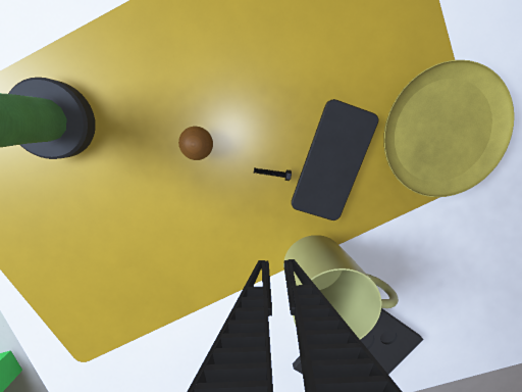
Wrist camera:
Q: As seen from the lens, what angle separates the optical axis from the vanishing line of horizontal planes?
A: 76°.
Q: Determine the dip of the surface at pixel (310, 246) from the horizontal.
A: 87°.
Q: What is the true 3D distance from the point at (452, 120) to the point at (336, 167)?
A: 0.160m.
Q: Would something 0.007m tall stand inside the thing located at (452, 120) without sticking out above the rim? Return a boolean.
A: True
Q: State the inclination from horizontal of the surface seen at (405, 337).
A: 0°.
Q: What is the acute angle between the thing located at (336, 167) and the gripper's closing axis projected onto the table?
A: 71°.
